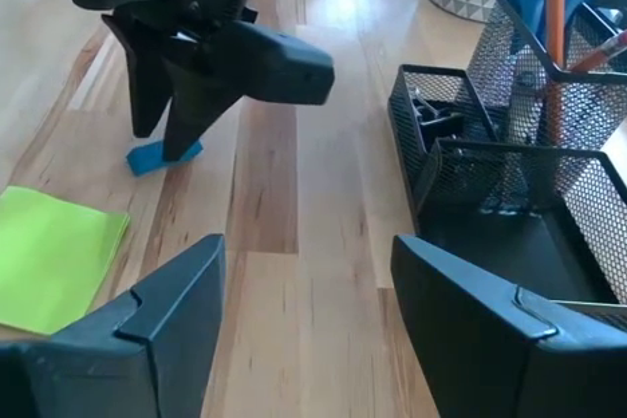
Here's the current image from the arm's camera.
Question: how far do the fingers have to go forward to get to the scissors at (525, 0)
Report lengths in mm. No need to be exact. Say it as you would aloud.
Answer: one hundred eighty-five millimetres

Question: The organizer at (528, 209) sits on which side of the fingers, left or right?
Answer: right

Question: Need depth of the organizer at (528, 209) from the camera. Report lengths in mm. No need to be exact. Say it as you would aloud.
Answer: two hundred eighty-five millimetres

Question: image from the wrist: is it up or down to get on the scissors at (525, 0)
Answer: up

